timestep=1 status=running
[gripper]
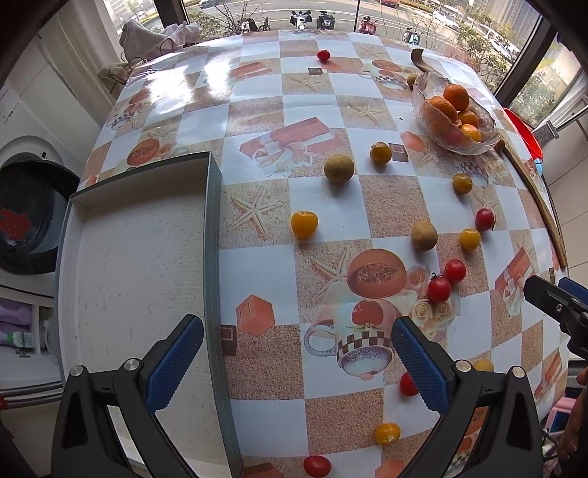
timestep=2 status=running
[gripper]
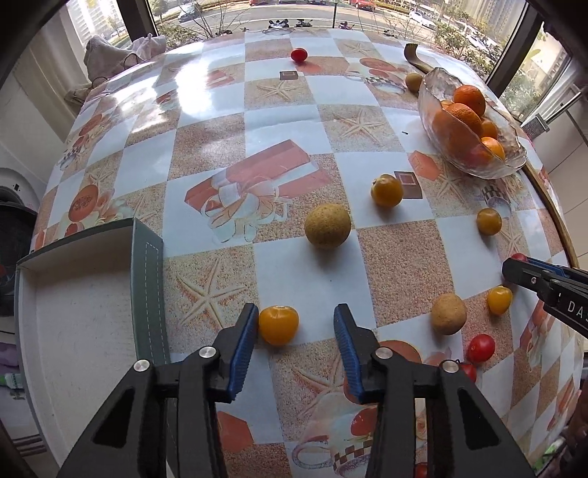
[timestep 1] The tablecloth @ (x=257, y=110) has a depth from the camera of 0.226 m.
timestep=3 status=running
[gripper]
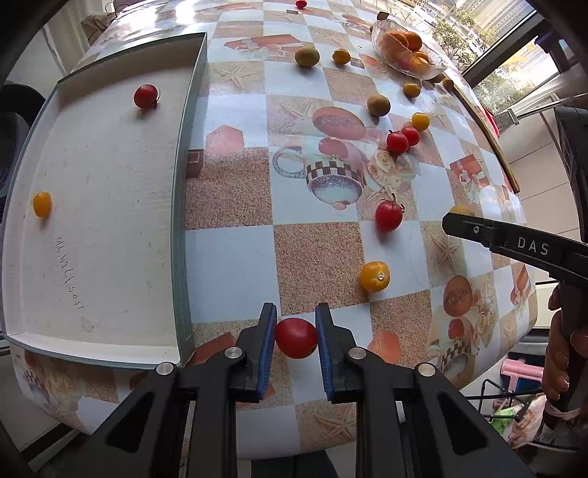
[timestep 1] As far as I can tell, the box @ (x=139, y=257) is 0.179 m from the camera.
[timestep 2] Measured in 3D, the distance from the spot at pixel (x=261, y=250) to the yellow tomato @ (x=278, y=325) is 0.048 m.
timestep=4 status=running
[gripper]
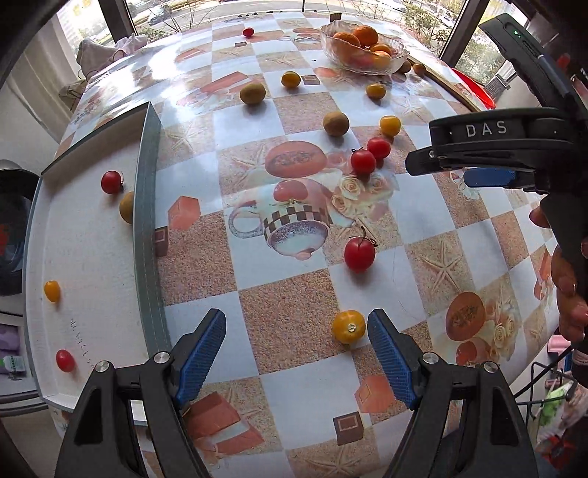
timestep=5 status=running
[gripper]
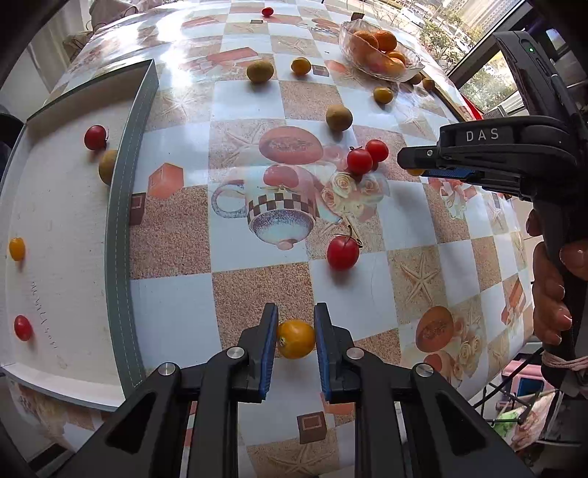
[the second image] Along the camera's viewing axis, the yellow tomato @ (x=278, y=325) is 0.110 m out.
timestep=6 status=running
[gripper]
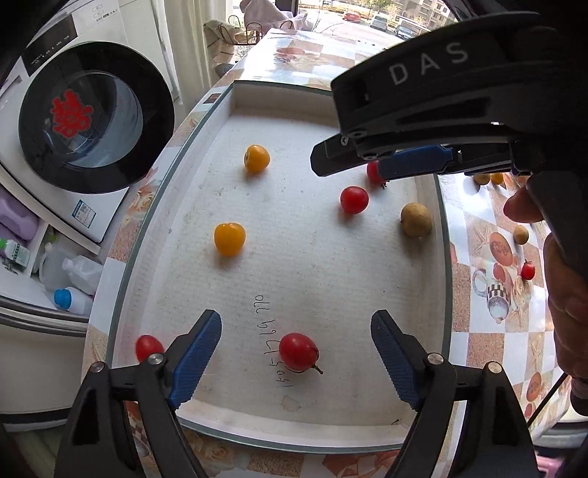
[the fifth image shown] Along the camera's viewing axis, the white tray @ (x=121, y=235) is 0.116 m out.
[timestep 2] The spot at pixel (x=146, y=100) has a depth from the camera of 0.193 m.
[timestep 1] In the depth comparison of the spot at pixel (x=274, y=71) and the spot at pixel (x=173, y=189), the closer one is the spot at pixel (x=173, y=189).
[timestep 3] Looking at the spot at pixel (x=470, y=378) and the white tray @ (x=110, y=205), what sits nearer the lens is the white tray @ (x=110, y=205).
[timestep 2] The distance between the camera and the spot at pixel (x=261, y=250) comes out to 0.137 m.
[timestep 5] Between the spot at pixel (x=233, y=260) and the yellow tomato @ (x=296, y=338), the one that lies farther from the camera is the spot at pixel (x=233, y=260).
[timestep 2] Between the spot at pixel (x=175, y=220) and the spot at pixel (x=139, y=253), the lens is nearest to the spot at pixel (x=139, y=253).
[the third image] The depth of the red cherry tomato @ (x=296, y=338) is 0.112 m.
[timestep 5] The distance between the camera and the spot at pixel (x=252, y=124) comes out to 0.169 m.
